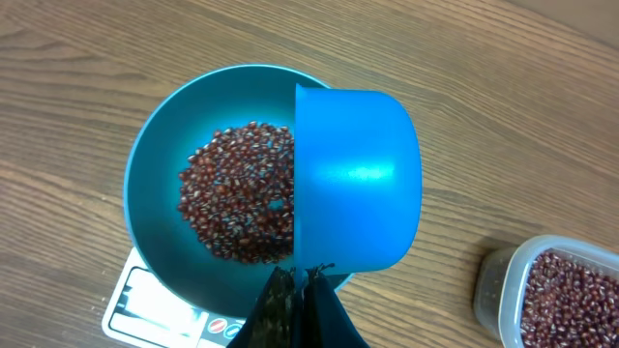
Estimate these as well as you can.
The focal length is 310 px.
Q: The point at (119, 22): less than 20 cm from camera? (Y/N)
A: N.
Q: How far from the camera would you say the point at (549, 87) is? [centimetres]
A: 37.3 cm.
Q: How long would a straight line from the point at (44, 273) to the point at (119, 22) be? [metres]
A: 0.242 m.
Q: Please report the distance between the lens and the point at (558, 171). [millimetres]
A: 357 mm.
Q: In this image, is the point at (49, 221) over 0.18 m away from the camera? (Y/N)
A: Y.
